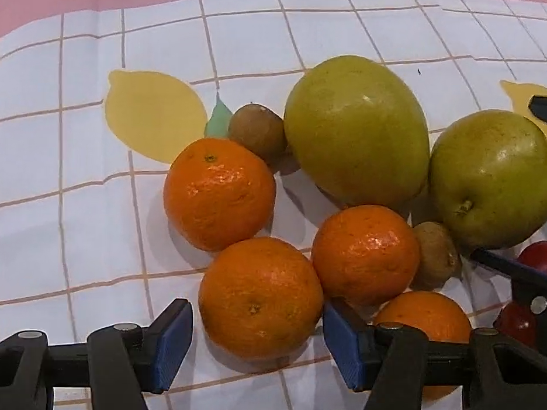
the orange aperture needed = 4.5 cm.
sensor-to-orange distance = 14.6 cm.
